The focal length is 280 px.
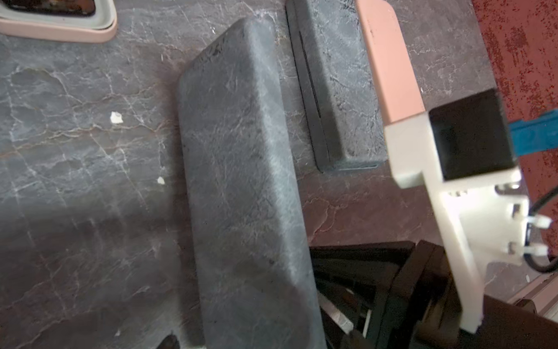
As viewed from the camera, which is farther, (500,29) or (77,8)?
(500,29)

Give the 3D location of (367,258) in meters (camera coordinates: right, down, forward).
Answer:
(0.054, 0.049, 0.175)

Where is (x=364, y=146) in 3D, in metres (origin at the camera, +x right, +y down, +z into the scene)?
(0.070, -0.021, 0.241)

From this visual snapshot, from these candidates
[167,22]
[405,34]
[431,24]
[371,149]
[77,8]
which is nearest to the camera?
[77,8]

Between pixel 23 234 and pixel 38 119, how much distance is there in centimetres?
5.8

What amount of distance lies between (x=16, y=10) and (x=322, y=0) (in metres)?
0.22

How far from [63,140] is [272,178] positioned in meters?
0.12

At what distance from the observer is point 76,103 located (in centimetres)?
15.7

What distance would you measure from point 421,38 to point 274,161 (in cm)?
41.2

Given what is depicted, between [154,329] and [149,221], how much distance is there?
0.187ft

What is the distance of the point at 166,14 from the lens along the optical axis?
0.20 m

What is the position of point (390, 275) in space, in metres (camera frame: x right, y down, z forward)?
(0.058, 0.050, 0.150)

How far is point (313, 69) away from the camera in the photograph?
0.24 meters

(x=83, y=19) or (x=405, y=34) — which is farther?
(x=405, y=34)

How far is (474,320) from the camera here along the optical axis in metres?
0.12

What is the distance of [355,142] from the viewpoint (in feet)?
0.77

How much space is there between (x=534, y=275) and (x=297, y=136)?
47.4 cm

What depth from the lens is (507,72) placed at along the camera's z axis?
0.60 m

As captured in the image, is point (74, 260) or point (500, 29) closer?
point (74, 260)

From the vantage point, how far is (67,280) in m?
0.14

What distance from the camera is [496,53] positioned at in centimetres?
61.7

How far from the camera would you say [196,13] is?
0.22 metres

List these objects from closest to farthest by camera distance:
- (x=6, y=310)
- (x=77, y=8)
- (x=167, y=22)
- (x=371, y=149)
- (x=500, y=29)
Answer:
1. (x=6, y=310)
2. (x=77, y=8)
3. (x=167, y=22)
4. (x=371, y=149)
5. (x=500, y=29)
